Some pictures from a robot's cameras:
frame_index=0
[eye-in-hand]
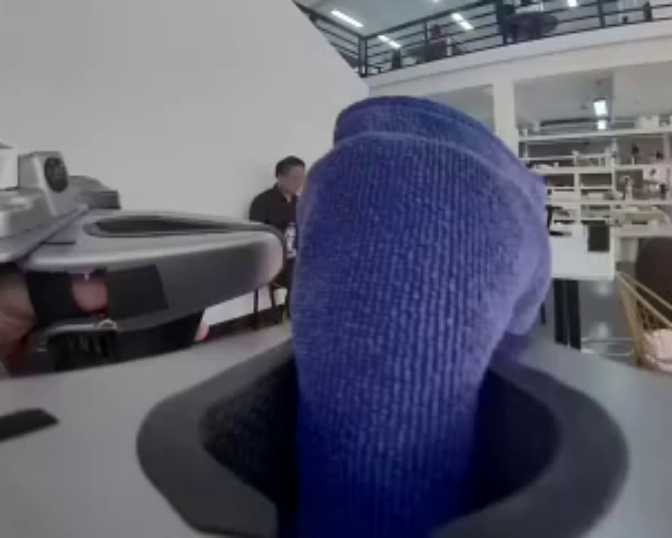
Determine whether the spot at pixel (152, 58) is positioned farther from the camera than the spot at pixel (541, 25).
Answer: No
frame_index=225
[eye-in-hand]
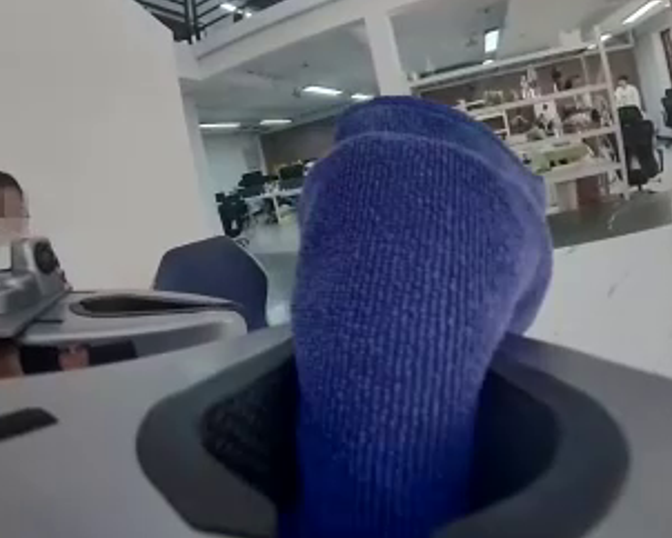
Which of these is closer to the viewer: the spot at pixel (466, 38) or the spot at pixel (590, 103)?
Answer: The spot at pixel (590, 103)
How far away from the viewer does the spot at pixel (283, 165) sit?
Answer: Roughly 7.29 m
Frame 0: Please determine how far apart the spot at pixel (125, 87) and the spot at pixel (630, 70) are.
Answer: Roughly 5.17 m
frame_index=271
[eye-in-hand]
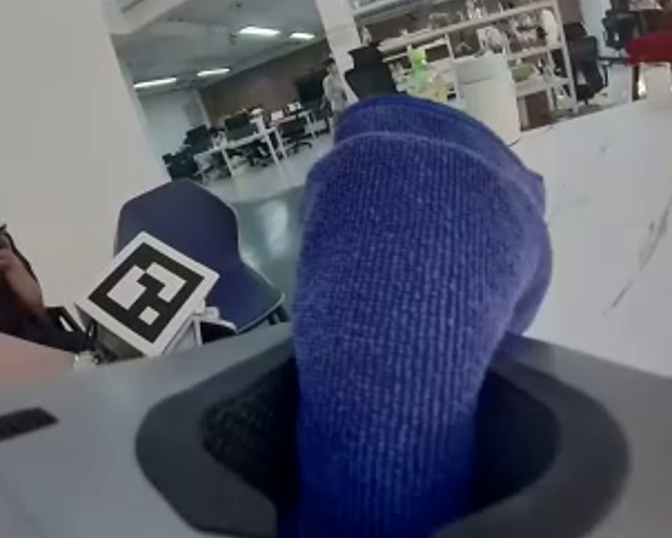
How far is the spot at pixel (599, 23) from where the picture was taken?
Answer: Roughly 3.99 m
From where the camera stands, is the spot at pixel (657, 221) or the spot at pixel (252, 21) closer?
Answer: The spot at pixel (657, 221)
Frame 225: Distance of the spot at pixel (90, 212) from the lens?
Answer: Roughly 1.39 m
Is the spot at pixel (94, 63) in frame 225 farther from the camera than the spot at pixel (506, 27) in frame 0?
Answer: No
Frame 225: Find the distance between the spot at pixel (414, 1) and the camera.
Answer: Roughly 2.40 m
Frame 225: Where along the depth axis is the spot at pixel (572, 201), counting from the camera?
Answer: Roughly 2.82 m
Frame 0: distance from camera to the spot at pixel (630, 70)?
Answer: Roughly 2.69 m
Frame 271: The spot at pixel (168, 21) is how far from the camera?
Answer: Roughly 3.43 m
